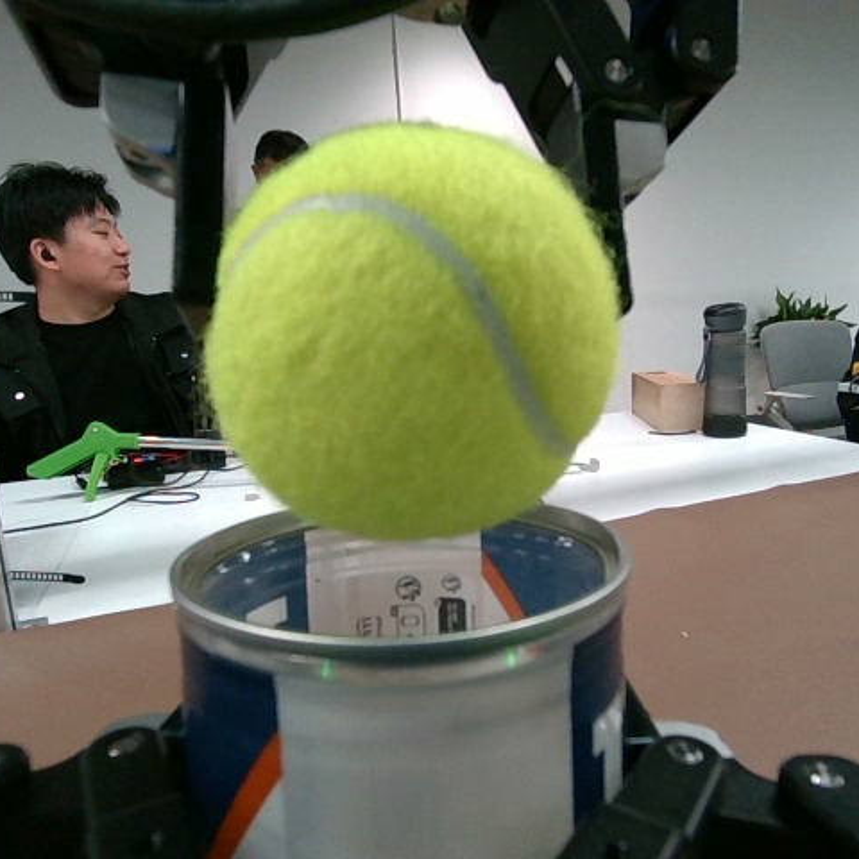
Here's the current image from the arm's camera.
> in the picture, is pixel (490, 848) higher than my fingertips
no
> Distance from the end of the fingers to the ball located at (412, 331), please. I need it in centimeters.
around 11.3 cm
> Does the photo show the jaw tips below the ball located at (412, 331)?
yes
